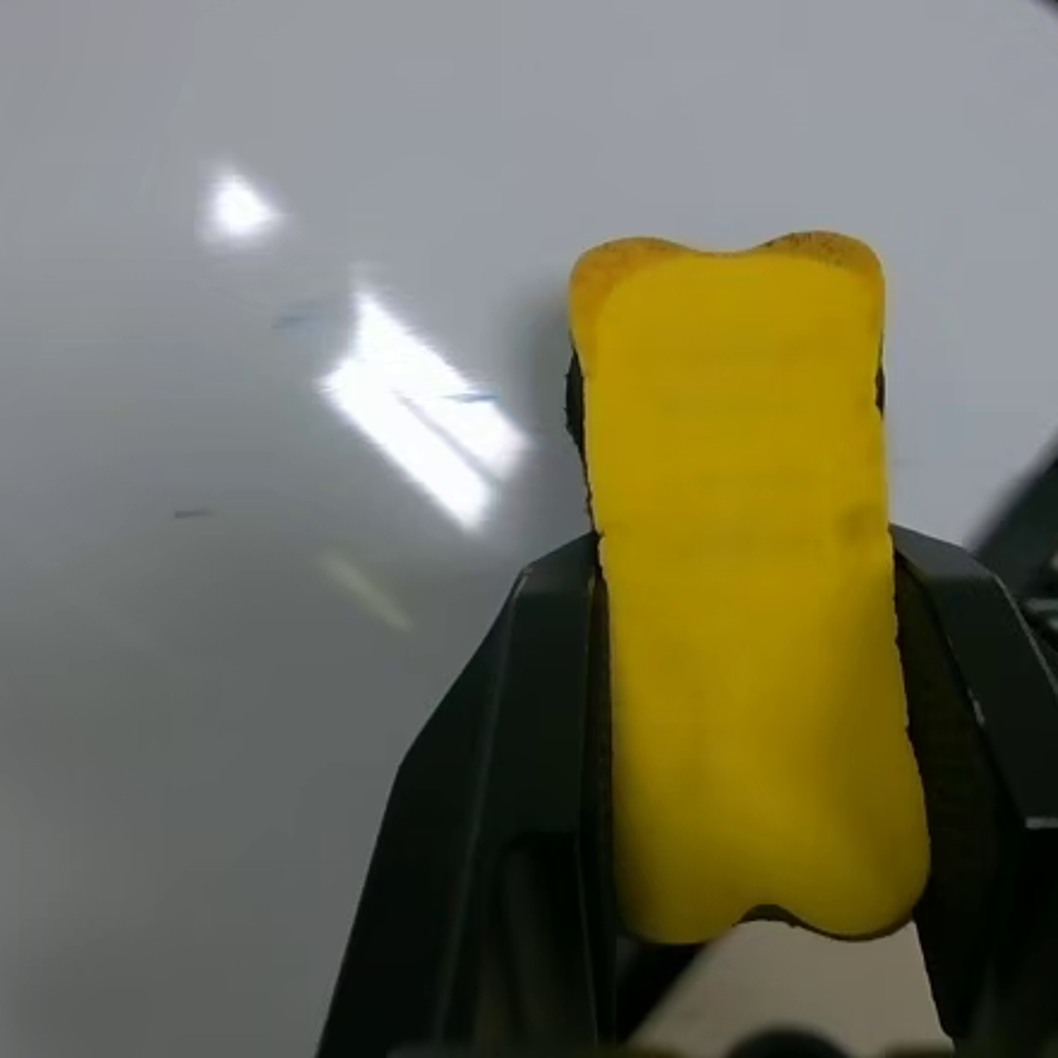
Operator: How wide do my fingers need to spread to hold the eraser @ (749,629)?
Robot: Probably around 2.5 centimeters.
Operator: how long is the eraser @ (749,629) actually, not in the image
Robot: It measures roughly 6.3 centimeters.
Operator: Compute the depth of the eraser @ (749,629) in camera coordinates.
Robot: Somewhere near 8.1 centimeters.
